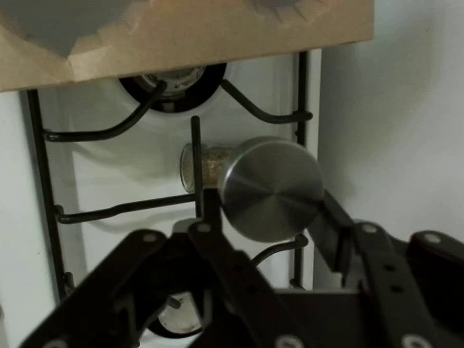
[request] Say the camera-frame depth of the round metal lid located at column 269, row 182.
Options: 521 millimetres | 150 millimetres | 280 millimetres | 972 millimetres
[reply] 150 millimetres
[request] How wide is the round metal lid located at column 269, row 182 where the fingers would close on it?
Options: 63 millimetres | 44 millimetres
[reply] 44 millimetres
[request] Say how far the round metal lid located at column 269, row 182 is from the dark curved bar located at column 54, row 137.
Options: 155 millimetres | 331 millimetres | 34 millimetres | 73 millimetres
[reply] 155 millimetres
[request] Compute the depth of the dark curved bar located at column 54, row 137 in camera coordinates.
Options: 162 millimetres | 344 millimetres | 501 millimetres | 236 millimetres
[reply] 236 millimetres
